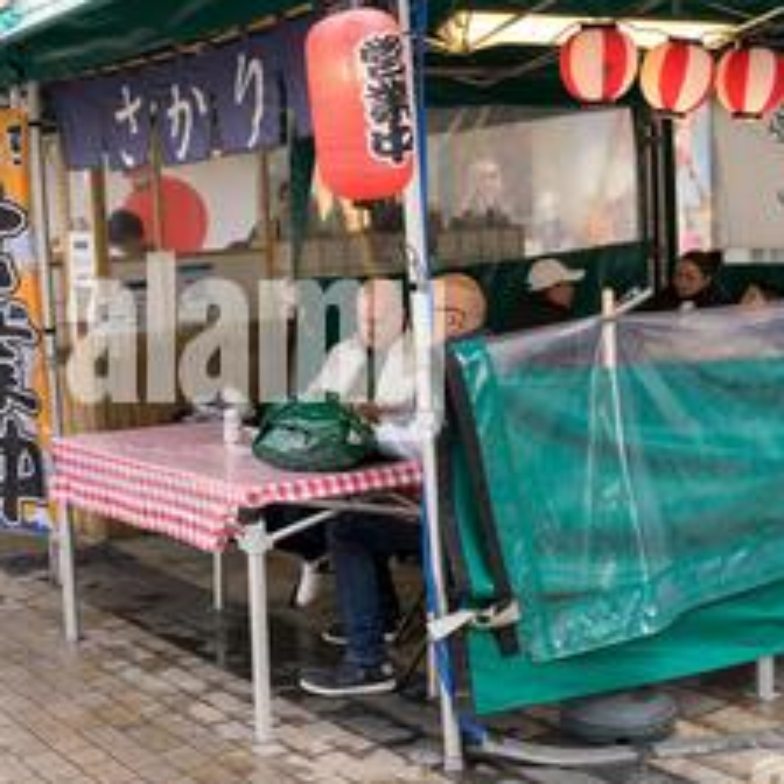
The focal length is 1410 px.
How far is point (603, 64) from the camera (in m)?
5.453
